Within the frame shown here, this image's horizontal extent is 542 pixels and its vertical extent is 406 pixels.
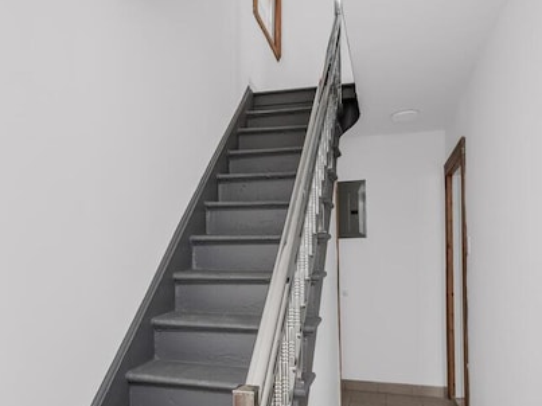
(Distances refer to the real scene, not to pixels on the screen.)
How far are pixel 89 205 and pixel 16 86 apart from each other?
60cm

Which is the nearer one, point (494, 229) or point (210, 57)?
point (494, 229)

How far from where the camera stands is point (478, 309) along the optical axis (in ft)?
12.0

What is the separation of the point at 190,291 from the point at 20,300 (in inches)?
50.2

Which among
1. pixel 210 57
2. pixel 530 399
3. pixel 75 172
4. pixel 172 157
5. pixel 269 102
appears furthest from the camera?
pixel 269 102

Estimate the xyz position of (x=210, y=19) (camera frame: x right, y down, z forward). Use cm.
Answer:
(-45, -135, 368)

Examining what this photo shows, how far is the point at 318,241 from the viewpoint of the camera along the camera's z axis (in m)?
2.78

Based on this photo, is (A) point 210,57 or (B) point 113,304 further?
(A) point 210,57

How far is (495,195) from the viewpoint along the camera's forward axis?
9.97 feet

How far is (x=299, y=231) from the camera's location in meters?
1.84

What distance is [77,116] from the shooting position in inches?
78.2

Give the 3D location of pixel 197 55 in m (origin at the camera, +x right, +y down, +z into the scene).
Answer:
(-0.52, -1.01, 3.43)

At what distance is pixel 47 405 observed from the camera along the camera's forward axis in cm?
172

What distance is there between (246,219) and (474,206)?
5.37 ft

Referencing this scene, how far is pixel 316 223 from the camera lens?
2.77m

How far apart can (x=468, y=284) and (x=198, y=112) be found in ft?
8.00

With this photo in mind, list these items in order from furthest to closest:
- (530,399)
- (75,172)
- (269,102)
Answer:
(269,102), (530,399), (75,172)

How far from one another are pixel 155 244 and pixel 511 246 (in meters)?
1.86

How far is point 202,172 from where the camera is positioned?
346 cm

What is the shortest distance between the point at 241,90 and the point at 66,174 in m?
2.70

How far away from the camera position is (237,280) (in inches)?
107

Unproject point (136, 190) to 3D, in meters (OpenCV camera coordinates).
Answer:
(-0.69, -0.07, 2.49)

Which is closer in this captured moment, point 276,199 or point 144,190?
point 144,190
